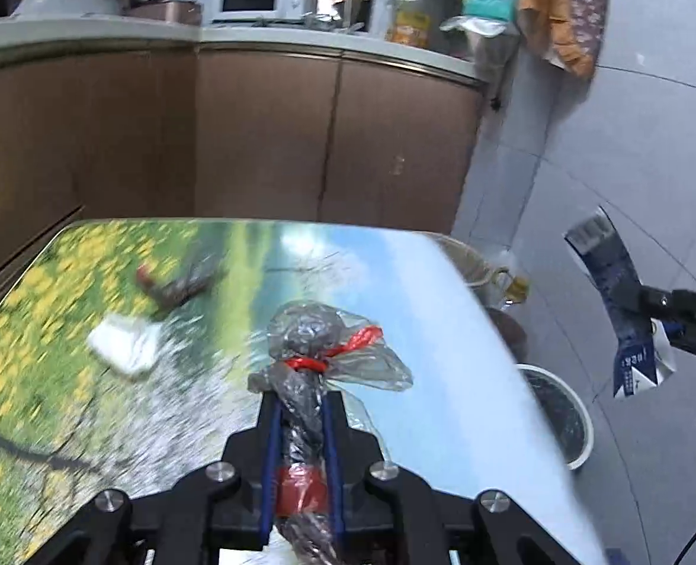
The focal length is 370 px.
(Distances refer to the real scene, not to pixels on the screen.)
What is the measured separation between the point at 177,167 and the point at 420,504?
114.8 centimetres

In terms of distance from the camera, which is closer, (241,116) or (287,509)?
(287,509)

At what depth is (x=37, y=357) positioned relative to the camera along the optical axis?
9.49 inches

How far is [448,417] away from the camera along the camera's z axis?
0.29 m

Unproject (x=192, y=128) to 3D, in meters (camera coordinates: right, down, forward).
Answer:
(-0.489, -0.511, 1.031)

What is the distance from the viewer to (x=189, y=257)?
1.362ft

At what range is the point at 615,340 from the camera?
551 millimetres

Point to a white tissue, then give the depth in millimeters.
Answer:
(125, 346), 263 millimeters

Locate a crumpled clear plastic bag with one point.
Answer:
(326,346)

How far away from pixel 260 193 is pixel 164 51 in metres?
0.58

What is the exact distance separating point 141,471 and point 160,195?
2.993 feet

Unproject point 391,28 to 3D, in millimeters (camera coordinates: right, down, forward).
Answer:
(217, -1078, 1263)

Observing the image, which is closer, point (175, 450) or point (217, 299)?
point (175, 450)

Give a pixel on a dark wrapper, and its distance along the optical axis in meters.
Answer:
(184, 287), 0.341 meters

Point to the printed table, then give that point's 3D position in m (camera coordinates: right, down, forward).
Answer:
[12,381], at (-0.294, 0.084, 0.211)

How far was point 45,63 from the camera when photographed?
13.82 inches

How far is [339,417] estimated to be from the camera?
9.9 centimetres

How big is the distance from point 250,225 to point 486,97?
34.64 inches

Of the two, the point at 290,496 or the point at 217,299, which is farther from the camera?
the point at 217,299

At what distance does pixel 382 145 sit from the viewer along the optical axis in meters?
1.09

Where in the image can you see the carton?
(616, 293)

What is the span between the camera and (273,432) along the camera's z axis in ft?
0.31
